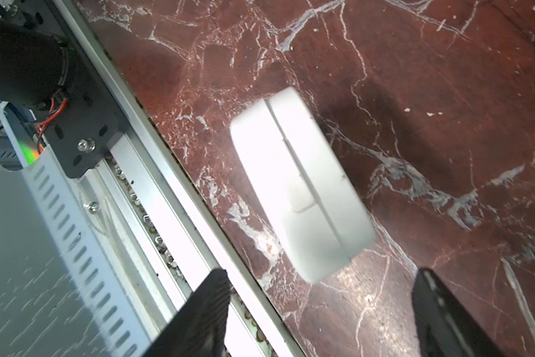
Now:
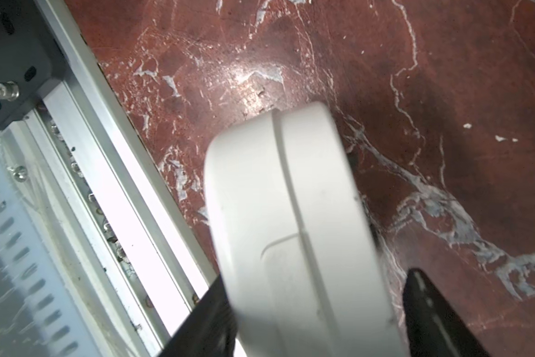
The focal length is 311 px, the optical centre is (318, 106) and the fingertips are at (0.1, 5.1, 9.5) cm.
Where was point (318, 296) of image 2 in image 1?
[299, 168]
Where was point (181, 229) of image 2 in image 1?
[214, 229]
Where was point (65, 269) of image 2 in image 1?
[126, 278]
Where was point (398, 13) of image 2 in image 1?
[349, 45]
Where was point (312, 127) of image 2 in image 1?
[286, 96]
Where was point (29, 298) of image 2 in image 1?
[97, 312]
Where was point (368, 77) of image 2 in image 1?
[336, 90]
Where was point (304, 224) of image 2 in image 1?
[286, 136]
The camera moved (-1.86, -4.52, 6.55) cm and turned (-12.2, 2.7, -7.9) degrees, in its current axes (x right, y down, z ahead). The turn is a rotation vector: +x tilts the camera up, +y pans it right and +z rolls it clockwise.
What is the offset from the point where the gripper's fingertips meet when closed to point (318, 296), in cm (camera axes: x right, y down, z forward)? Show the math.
Match in image 1: (299, 168)
Lens distortion: small
Without the rotation = (299, 168) rotated by (12.2, -2.7, 7.9) degrees = (281, 97)
Disparity in y = 97 - 296 = -199 px
Pixels from centre = 97 - 106 = -9 px
Depth = (focal length * move down - pixels from centre * move ahead) / disparity = (311 * (-4.52) - (-9) * 6.55) / (-199) = (-1405.72 - (-58.95)) / (-199) = -1346.77 / (-199) = 6.8 cm
Right of the camera ≈ 0.0 cm
Down from the camera ≈ 3.9 cm
Offset = (right, down, depth) - fingertips = (0.0, 3.9, 6.8) - (0.1, 5.1, 9.5) = (-0.1, -1.2, -2.7) cm
Would the fingertips close on that exact spot? no
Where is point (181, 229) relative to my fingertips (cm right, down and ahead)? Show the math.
Match in image 1: (214, 229)
Lens distortion: small
Without the rotation = (214, 229) rotated by (12.2, -2.7, 7.9) degrees = (193, 143)
Disparity in y = 143 - 229 = -86 px
Pixels from centre = 143 - 106 = 37 px
Depth = (focal length * move down - pixels from centre * move ahead) / disparity = (311 * (-4.52) - 37 * 6.55) / (-86) = (-1405.72 - 242.35) / (-86) = -1648.07 / (-86) = 19.2 cm
Right of the camera ≈ -8.5 cm
Down from the camera ≈ 7.1 cm
Offset = (right, down, depth) - fingertips = (-8.5, 7.1, 19.2) - (0.1, 5.1, 9.5) = (-8.6, 2.0, 9.7) cm
Would the fingertips close on that exact spot? no
